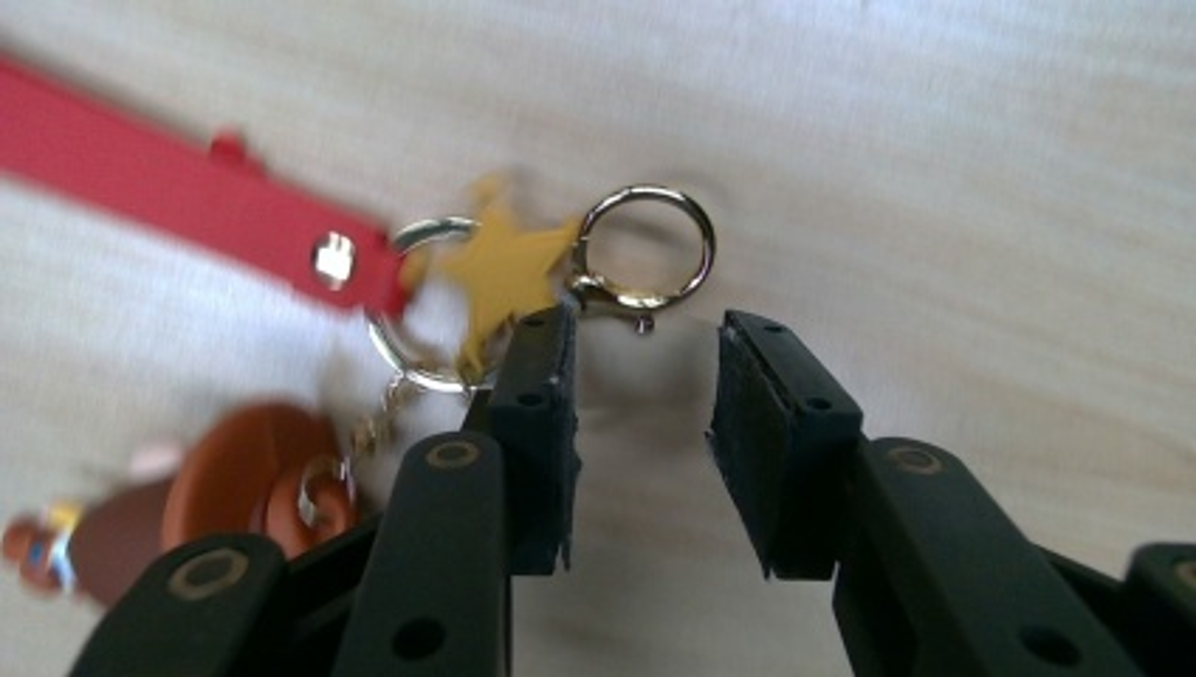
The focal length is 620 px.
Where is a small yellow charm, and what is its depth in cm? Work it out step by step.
Location: (500, 269)
Edge pixels: (443, 256), (539, 309)
Apparent size = sqrt((539 - 443)^2 + (309 - 256)^2) = 110 px
Real size: about 1.9 cm
Distance from the camera = focal length * real size / apparent size = 620 * 1.9 / 110 = 10.7 cm
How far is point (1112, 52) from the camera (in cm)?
10.4
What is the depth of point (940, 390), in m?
0.118
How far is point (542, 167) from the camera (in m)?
0.107
